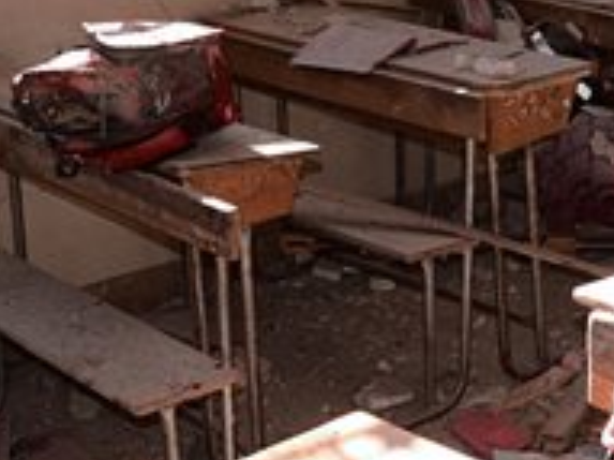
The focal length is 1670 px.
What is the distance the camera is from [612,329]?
9.92ft

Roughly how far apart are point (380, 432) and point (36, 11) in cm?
341

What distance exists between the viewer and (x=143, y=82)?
14.8ft

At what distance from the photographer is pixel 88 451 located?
5.01 m

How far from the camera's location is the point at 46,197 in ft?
19.2

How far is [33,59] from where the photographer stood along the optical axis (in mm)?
5721

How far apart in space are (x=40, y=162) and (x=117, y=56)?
472mm

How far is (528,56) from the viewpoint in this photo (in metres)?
5.32

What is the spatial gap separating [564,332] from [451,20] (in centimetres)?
136

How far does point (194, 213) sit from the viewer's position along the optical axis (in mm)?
4289

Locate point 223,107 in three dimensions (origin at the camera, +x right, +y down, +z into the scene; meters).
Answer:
(-0.22, -0.33, 4.67)

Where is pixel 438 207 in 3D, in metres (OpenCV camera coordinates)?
(0.54, -0.09, 6.86)

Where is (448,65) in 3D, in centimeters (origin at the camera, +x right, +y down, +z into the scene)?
(44, -51, 525)

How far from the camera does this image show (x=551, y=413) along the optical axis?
5058mm

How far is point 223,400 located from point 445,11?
2534 mm

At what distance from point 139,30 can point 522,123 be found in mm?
1171

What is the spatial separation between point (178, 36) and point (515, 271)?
227cm

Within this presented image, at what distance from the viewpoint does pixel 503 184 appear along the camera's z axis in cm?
704
